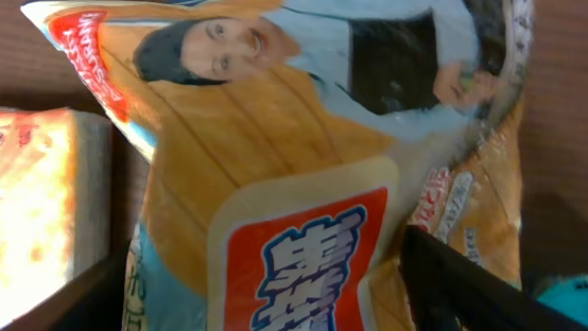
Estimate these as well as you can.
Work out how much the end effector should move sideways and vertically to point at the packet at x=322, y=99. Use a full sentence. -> You point straight at the packet at x=322, y=99 after moving 1.1 centimetres to the right and 5.0 centimetres up.
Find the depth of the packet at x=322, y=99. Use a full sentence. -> The packet at x=322, y=99 is at a depth of 6.7 centimetres.
